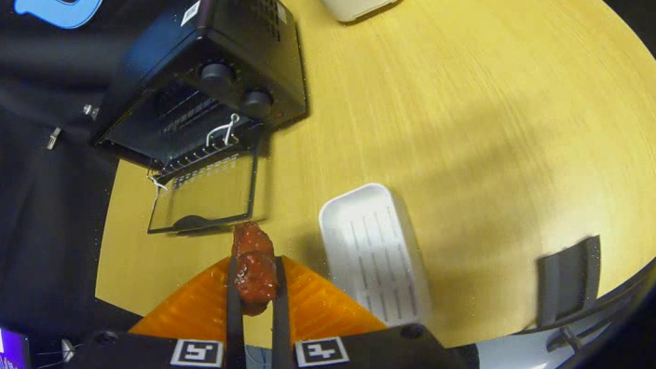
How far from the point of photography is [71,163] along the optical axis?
0.899 meters

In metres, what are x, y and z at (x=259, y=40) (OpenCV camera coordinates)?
(-0.071, -0.186, 0.302)

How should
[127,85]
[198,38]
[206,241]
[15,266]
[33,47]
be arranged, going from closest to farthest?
[198,38], [127,85], [206,241], [33,47], [15,266]

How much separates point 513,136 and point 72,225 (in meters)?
1.308

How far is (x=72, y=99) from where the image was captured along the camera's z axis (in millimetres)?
781

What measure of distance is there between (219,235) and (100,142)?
0.263 m

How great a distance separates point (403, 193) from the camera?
0.288 meters

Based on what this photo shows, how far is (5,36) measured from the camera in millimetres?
445

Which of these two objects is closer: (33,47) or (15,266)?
(33,47)

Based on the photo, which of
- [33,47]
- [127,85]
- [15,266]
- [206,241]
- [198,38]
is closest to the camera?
[198,38]

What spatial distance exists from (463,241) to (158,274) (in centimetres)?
47.9

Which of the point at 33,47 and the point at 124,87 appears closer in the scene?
the point at 124,87

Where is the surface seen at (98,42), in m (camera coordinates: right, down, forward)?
(-0.692, -0.490, 0.641)

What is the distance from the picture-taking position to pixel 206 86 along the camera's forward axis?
0.278 m

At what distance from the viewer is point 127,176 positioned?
0.688m

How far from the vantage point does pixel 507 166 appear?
0.775 feet

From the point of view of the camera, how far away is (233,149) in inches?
15.48

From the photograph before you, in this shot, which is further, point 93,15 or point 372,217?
point 93,15

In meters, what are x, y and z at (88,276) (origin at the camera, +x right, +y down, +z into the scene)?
(-0.869, 0.465, 0.867)

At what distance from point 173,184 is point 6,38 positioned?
36.47 inches

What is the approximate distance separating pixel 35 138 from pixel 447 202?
1.357 metres

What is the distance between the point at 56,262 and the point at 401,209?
1210mm

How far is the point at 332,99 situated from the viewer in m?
0.373
